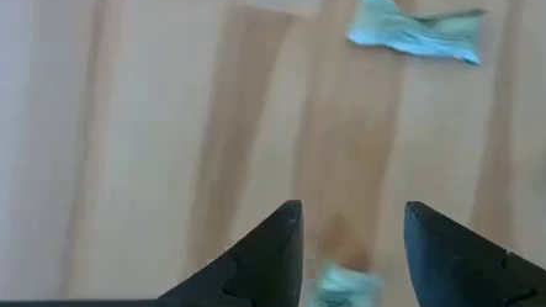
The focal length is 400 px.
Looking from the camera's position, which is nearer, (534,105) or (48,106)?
(534,105)

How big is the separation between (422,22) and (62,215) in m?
0.187

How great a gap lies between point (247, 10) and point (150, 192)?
95mm

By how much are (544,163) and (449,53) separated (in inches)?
2.75

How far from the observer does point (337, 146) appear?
0.183m

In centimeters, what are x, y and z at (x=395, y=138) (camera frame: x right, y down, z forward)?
(5.7, -0.7, 18.1)

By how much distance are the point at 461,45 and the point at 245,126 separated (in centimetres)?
10.4

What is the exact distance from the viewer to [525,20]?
0.172 metres

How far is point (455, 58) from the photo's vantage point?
0.175m

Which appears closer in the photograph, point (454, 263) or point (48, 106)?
point (454, 263)

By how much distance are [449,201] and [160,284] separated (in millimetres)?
141

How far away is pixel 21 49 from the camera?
19.4 centimetres

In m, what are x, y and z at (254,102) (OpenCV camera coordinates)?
(-0.008, -0.023, 0.186)

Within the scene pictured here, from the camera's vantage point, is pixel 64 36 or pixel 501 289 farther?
pixel 64 36

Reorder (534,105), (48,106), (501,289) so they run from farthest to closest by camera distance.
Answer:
(48,106) → (534,105) → (501,289)

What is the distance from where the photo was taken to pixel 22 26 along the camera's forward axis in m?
0.194

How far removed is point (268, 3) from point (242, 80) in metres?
0.037

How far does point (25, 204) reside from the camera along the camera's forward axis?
0.650 ft

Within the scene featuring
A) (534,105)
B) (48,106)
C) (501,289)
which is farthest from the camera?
(48,106)

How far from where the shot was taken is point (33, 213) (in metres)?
0.198

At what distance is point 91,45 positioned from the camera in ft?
0.628

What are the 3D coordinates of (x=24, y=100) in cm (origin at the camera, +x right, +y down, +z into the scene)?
(-11.3, -2.4, 19.6)

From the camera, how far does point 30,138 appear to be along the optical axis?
19.6 cm
